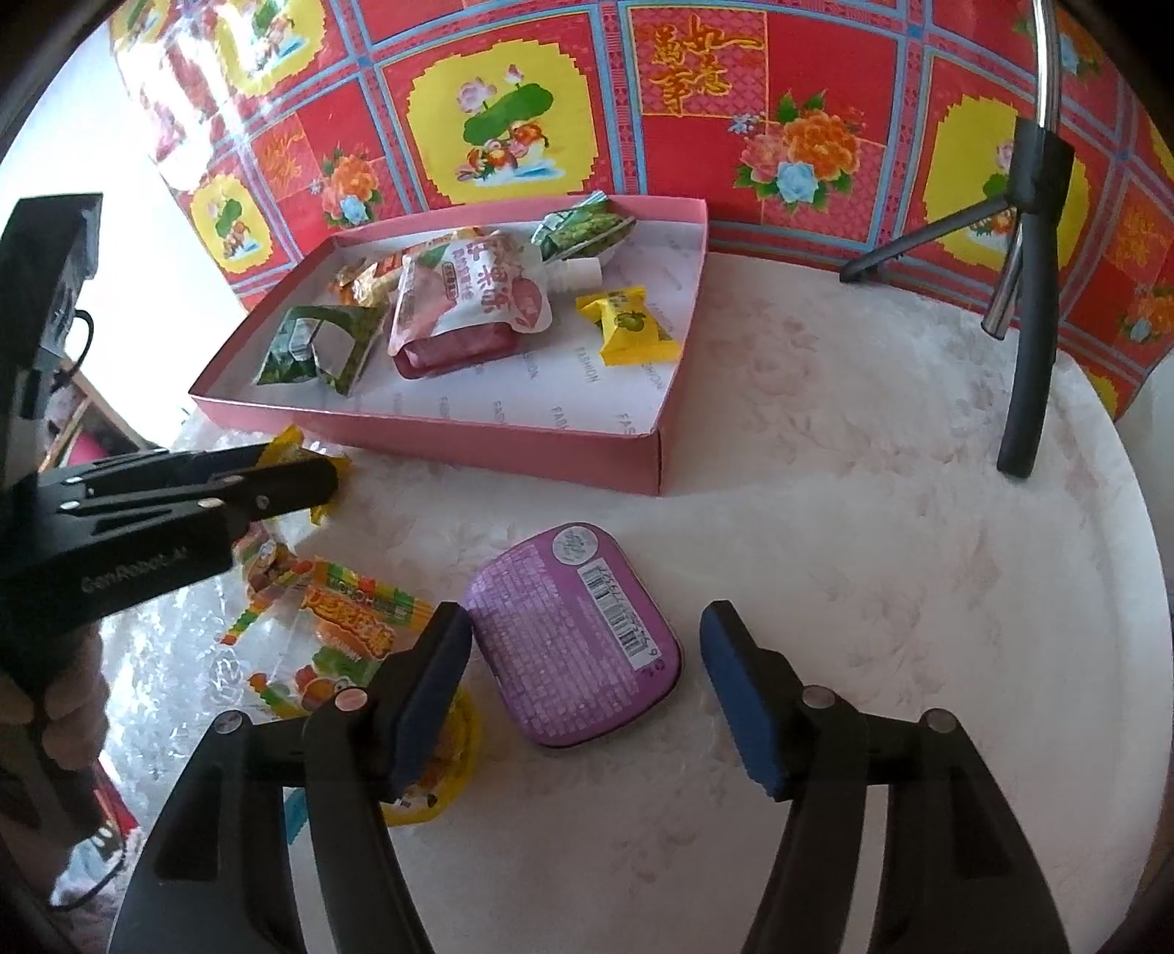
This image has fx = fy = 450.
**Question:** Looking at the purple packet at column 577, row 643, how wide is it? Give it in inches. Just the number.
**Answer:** 1.8

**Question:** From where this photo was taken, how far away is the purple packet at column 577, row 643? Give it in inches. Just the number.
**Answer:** 4.3

